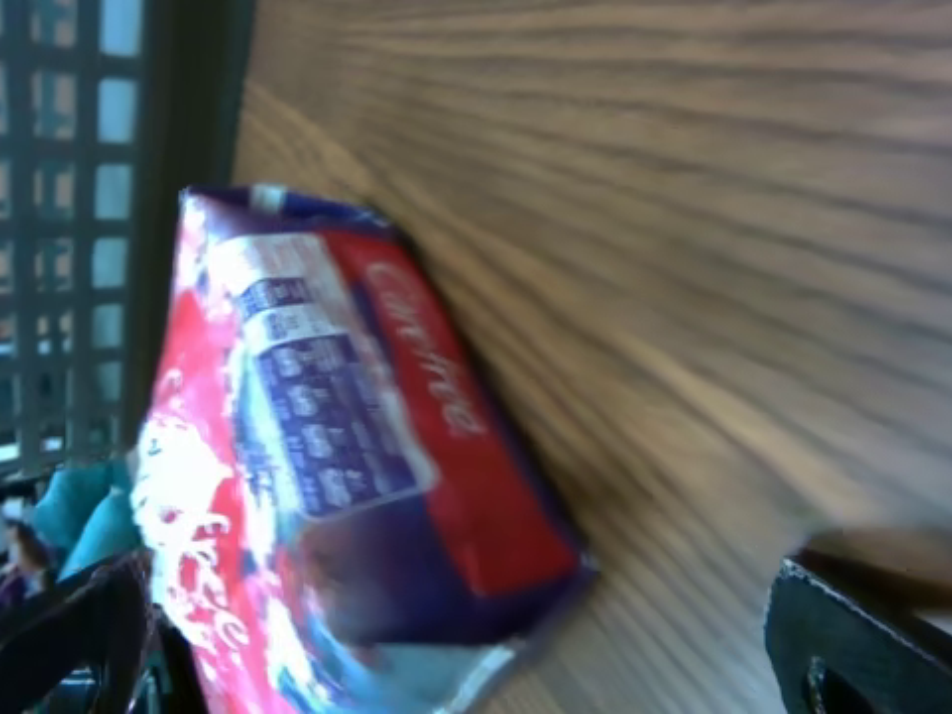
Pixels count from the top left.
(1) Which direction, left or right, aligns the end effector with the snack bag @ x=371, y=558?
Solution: left
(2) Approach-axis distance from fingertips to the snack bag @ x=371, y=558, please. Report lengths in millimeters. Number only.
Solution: 13
